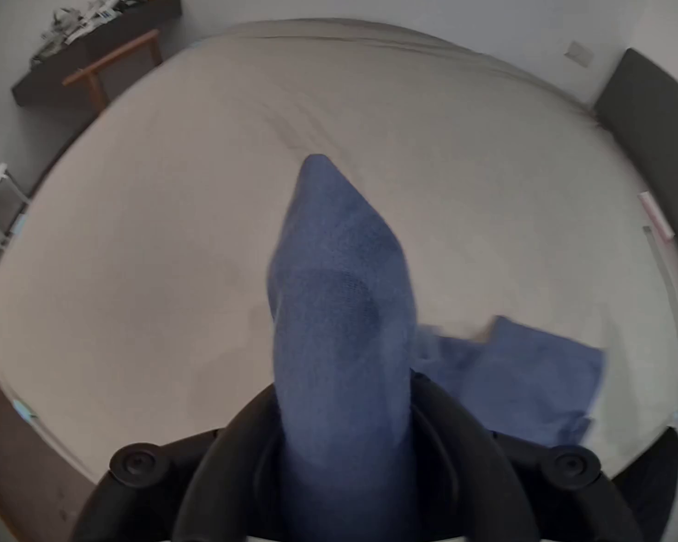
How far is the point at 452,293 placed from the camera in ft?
0.920

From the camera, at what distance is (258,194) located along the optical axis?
322 millimetres

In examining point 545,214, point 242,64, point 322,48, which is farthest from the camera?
point 322,48

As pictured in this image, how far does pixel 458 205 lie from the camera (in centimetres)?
34.1

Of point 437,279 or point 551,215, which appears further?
point 551,215

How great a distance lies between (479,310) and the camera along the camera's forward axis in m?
0.273

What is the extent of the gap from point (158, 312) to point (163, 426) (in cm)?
12.1

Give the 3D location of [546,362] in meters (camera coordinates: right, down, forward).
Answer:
(0.234, 0.111, 0.226)

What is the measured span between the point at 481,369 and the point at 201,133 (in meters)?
0.536

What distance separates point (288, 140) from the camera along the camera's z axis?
374 millimetres

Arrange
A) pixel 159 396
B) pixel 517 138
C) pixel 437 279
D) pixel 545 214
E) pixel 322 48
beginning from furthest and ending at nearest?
pixel 322 48 > pixel 517 138 > pixel 545 214 > pixel 437 279 > pixel 159 396

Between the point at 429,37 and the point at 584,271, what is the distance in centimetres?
110.8

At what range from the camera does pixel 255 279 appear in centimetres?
27.1

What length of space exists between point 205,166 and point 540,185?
59.7 cm

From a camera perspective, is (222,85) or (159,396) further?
(222,85)

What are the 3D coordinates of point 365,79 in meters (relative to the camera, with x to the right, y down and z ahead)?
(0.056, -0.446, 0.500)

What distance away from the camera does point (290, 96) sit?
443mm

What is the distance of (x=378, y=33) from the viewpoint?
71.5 centimetres

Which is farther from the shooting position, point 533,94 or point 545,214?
point 533,94

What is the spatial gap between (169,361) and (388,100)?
575 mm

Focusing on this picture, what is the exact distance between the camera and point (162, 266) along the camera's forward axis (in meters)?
0.267

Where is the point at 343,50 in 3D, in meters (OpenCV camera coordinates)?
(0.001, -0.652, 0.594)

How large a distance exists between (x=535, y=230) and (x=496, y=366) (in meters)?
0.246
